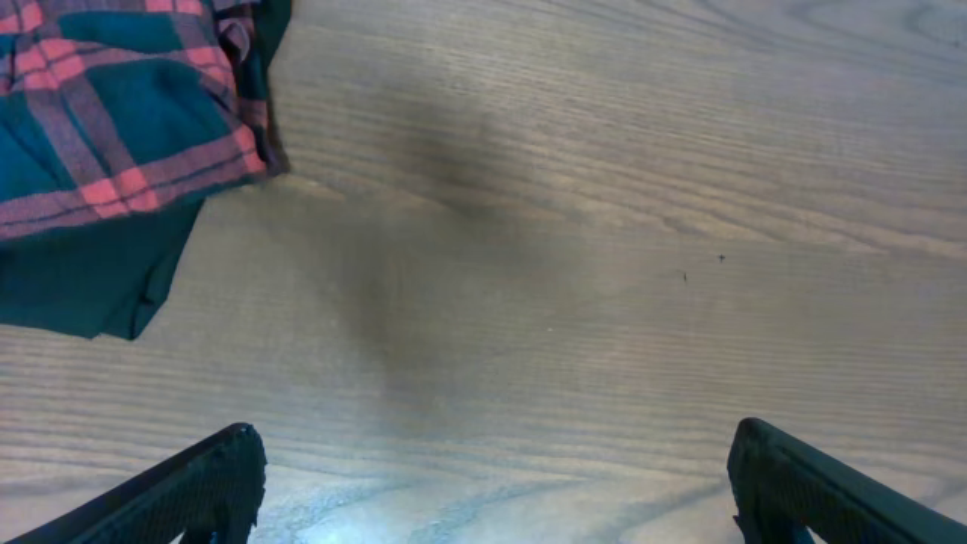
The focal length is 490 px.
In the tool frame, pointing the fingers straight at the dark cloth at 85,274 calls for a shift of 233 mm left and 53 mm down.
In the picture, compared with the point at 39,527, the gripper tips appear higher.
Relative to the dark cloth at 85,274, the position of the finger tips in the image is lower.
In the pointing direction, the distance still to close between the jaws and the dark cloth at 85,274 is 181 mm.
